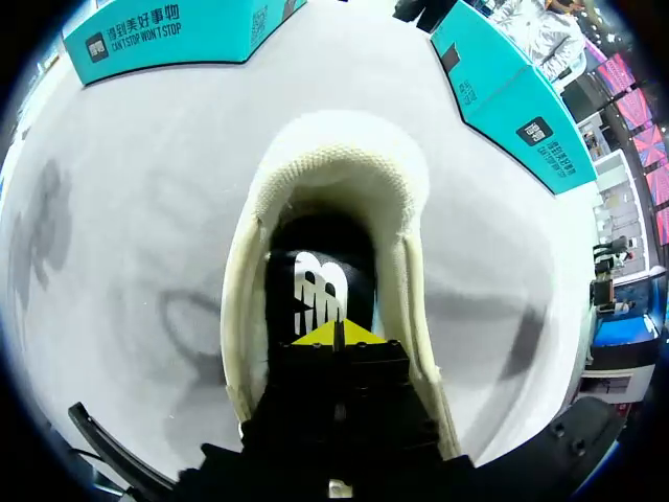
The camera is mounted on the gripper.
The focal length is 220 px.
Camera distance of the point at (206, 142)?
15 centimetres
From this vantage point, how far off is the point at (372, 58)?
23 centimetres
Find out if the point at (465, 269) is farther than 40 centimetres from the camera
Yes or no?
no
